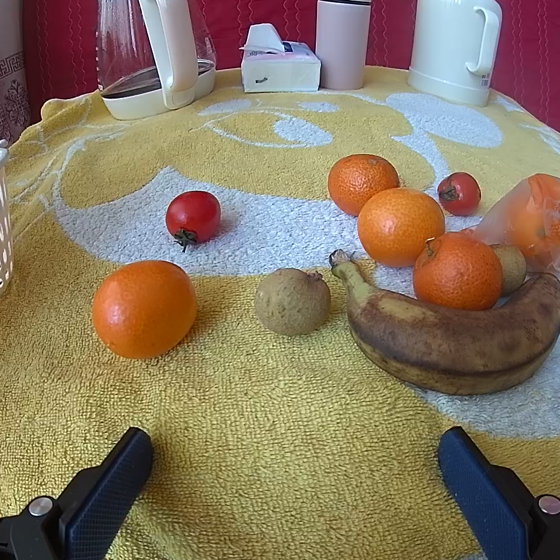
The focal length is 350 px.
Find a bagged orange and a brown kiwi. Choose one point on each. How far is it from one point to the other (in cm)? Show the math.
Bagged orange: pixel (553, 223), depth ~ 11.7 cm
Brown kiwi: pixel (292, 300), depth ~ 12.5 cm
Gap in the image plane ~ 11.8 cm
Depth gap = 12.5 - 11.7 = 0.8 cm
Straight-line distance = sqrt(gap in the image plane**2 + depth gap**2) = sqrt(11.8**2 + 0.8**2) = 11.8 cm
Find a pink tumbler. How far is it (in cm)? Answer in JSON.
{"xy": [342, 32], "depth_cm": 30.2}
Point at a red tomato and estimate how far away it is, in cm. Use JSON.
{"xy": [193, 216], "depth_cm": 16.2}
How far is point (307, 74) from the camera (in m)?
0.337
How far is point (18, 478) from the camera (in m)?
0.094
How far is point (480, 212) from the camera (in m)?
0.196
